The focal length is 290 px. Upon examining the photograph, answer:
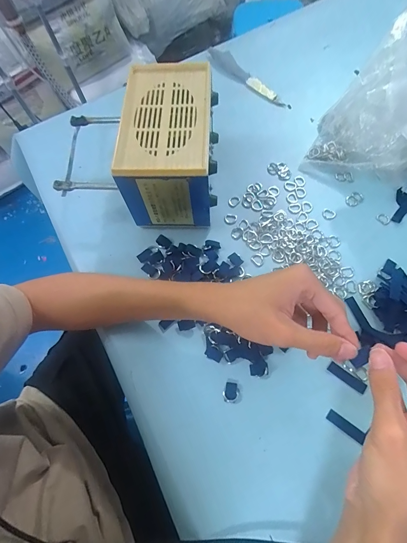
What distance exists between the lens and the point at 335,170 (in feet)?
1.484

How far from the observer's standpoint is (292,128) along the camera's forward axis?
1.618 feet

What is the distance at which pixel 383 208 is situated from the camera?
0.424m

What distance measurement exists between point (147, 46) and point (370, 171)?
1.174m

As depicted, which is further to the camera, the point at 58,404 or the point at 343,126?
the point at 58,404

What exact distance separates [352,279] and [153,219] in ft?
0.937

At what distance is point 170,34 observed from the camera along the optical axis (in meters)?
1.263

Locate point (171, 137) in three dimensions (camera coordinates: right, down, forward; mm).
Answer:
(-38, -158, 341)

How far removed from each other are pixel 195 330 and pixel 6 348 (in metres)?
0.216

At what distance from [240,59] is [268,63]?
6.0cm

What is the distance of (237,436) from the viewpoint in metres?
0.329

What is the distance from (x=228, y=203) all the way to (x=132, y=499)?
0.493 meters

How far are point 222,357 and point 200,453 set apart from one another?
107mm

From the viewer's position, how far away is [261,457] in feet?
1.047

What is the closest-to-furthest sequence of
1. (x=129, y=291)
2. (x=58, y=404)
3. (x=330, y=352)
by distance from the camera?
(x=330, y=352), (x=129, y=291), (x=58, y=404)

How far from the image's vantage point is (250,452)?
32.2cm

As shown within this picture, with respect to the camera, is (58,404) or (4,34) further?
(4,34)

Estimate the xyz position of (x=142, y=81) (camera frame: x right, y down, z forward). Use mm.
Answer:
(-80, -248, 375)

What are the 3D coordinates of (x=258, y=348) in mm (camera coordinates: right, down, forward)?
(68, 94, 353)

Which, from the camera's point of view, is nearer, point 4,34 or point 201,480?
point 201,480

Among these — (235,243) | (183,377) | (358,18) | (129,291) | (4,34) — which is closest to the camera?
(129,291)

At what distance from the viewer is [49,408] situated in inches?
19.88

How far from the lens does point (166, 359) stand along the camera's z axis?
1.181 feet
